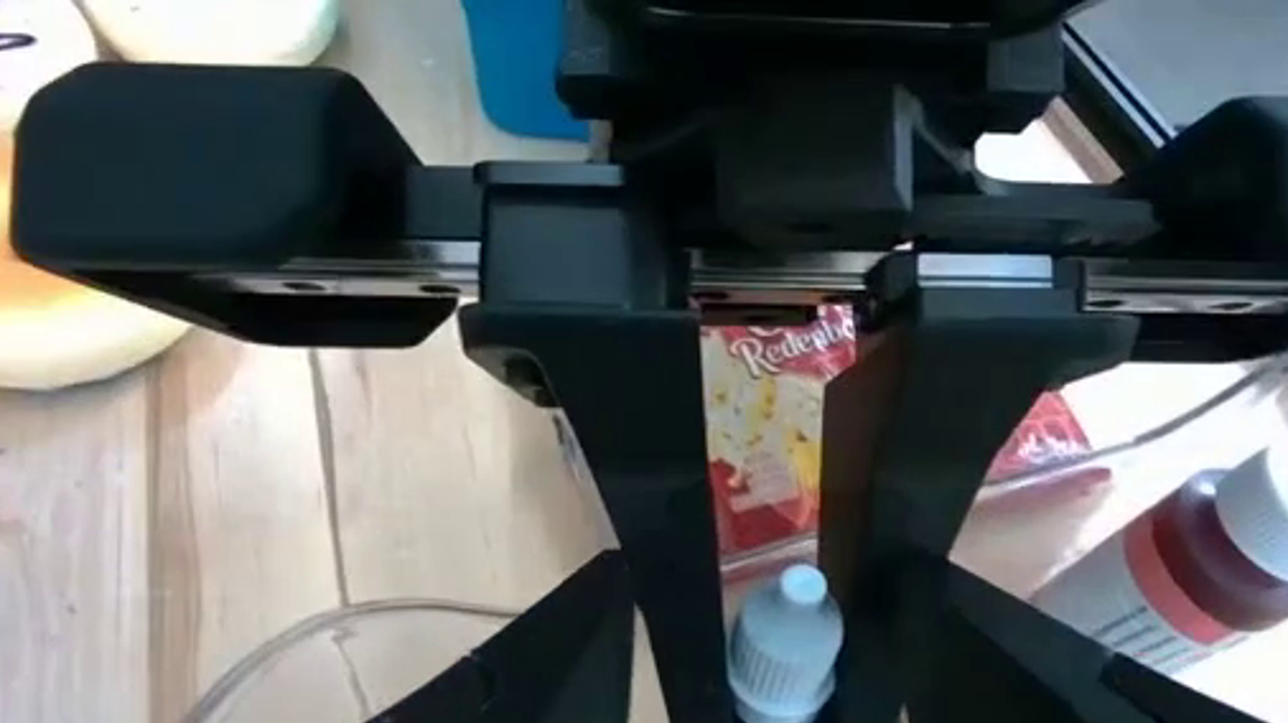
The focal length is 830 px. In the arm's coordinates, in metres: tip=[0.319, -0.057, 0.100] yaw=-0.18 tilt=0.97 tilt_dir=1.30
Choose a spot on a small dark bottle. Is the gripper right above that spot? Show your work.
Small dark bottle: at (780, 668)
Where the gripper would land: (779, 594)
Offset right in the image ≈ 0.002 m
Offset up in the image ≈ -0.009 m
Image right, in the arm's axes = (cos(yaw), sin(yaw)) = (cos(-0.18), sin(-0.18)) = (0.984, -0.179)
Image up, in the arm's axes = (-sin(yaw), cos(yaw)) = (0.179, 0.984)
Move = offset right × image right + offset up × image up = 0.002 × (0.984, -0.179) + (-0.009) × (0.179, 0.984) = (0.000, -0.009) m
Goal = tip + move = (0.319, -0.057) + (0.000, -0.009) = (0.319, -0.066) m
Length of the move = √(0.000² + (-0.009)²) = 0.009 m
Lined up (within 0.02 m)? 0.009 < 0.02, so yes
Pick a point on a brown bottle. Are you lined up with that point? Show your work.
Brown bottle: at (1215, 551)
Where the gripper would land: (779, 594)
Offset right in the image ≈ 0.100 m
Offset up in the image ≈ 0.031 m
Image right, in the arm's axes = (cos(yaw), sin(yaw)) = (cos(-0.18), sin(-0.18)) = (0.984, -0.179)
Image up, in the arm's axes = (-sin(yaw), cos(yaw)) = (0.179, 0.984)
Move = offset right × image right + offset up × image up = 0.100 × (0.984, -0.179) + 0.031 × (0.179, 0.984) = (0.104, 0.013) m
Goal = tip + move = (0.319, -0.057) + (0.104, 0.013) = (0.423, -0.044) m
Length of the move = √(0.104² + 0.013²) = 0.105 m
Lined up (within 0.02 m)? 0.105 ≥ 0.02, so no
